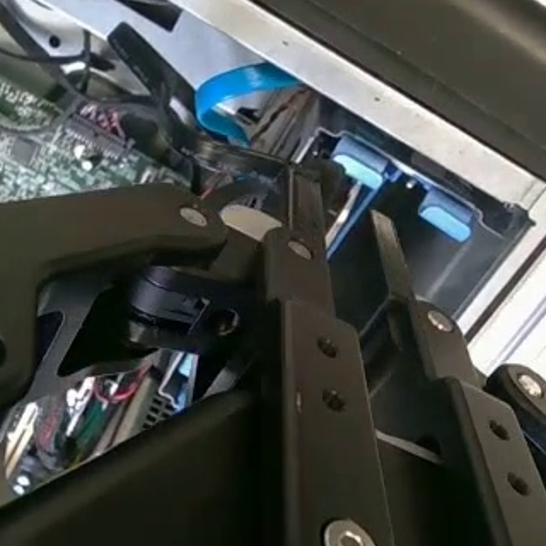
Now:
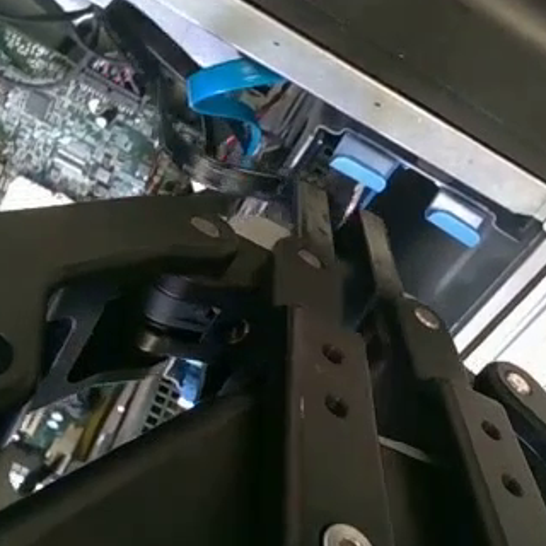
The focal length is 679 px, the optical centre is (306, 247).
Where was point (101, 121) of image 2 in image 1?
[86, 165]
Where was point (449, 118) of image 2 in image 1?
[441, 111]
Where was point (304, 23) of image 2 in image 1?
[311, 23]
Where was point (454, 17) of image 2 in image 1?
[444, 18]
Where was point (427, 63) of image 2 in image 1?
[420, 60]
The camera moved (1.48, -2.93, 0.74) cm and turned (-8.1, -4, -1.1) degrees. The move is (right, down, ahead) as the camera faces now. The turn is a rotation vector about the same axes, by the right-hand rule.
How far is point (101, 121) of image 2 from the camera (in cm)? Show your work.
Same point in image 1: (86, 165)
Lens distortion: small
Without the rotation = (86, 165) rotated by (8.1, 4, 1.1) degrees = (135, 64)
Disparity in y = 64 - 121 = -57 px
Pixels from centre = 64 - 247 = -183 px
Depth = (focal length × move down - pixels from centre × move ahead) / disparity = (679 × (-2.93) - (-183) × 0.74) / (-57) = (-1989.47 - (-135.42)) / (-57) = -1854.05 / (-57) = 32.5 cm
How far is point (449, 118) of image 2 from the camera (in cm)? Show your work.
Same point in image 1: (441, 111)
Lens distortion: small
Without the rotation = (441, 111) rotated by (8.1, 4, 1.1) degrees = (501, 7)
Disparity in y = 7 - 118 = -111 px
Pixels from centre = 7 - 247 = -240 px
Depth = (focal length × move down - pixels from centre × move ahead) / disparity = (679 × (-2.93) - (-240) × 0.74) / (-111) = (-1989.47 - (-177.6)) / (-111) = -1811.87 / (-111) = 16.3 cm
